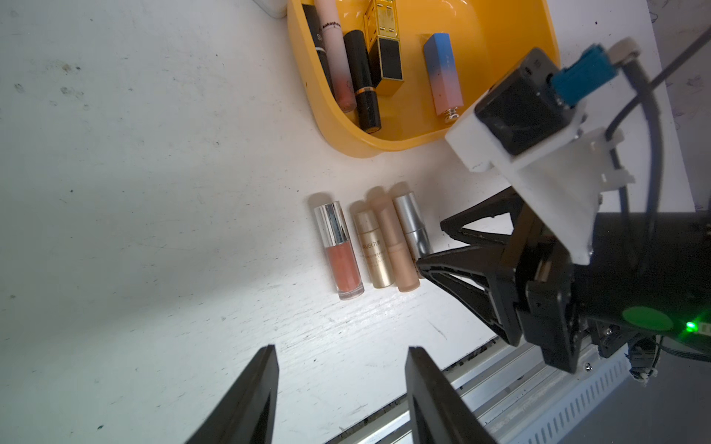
> Estimate the camera's range to the spot at pixel (237, 103).
19.8 cm
> What's the camera depth reading for the spot at pixel (509, 353)?
27.9 cm
> Q: distance between the spot at pixel (237, 103) and the spot at pixel (392, 293)?
20.3 cm
> Are the camera and the spot at pixel (106, 30) separated by more than 9 cm? (Y/N)
Y
> Please tell me the depth of the spot at pixel (392, 293) as seen from the camera.
23.5 cm
